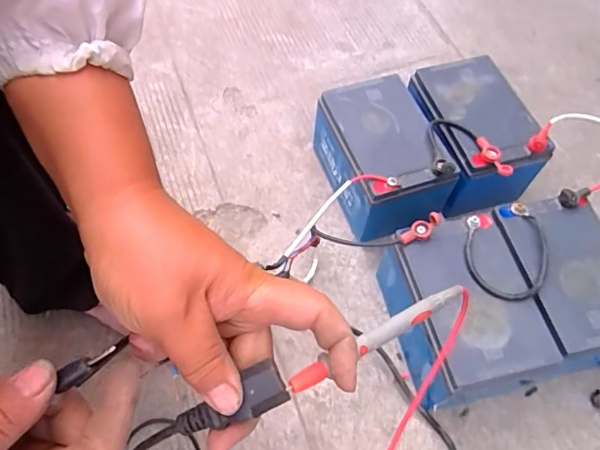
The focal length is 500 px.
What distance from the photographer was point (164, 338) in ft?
0.73

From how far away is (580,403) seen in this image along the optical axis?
0.50m

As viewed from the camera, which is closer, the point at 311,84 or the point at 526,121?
the point at 526,121

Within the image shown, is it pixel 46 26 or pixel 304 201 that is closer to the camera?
pixel 46 26

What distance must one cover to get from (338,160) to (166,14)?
1.326ft

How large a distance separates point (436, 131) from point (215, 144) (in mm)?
269

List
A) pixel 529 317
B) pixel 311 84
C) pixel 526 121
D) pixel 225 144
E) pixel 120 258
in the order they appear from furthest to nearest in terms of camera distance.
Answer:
pixel 311 84
pixel 225 144
pixel 526 121
pixel 529 317
pixel 120 258

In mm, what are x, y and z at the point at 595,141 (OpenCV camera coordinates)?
(385, -109, 666)

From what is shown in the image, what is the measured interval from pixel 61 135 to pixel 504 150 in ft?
1.45

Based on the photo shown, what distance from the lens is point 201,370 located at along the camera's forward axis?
0.23m

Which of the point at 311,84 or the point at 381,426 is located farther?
the point at 311,84

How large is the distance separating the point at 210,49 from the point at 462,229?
45.4 cm

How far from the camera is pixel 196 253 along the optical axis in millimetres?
231

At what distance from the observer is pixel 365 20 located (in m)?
0.76

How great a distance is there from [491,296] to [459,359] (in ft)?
0.22

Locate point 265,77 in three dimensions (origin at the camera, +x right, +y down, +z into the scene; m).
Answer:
(-0.049, -0.207, 0.697)

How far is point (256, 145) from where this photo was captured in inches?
25.03

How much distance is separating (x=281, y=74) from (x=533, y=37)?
1.256ft

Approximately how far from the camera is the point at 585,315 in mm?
444

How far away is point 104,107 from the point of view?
0.792ft

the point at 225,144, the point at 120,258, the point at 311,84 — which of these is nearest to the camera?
the point at 120,258

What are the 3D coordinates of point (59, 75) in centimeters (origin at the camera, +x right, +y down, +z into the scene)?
(-11.2, -7.0, 22.9)

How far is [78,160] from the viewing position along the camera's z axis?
232mm
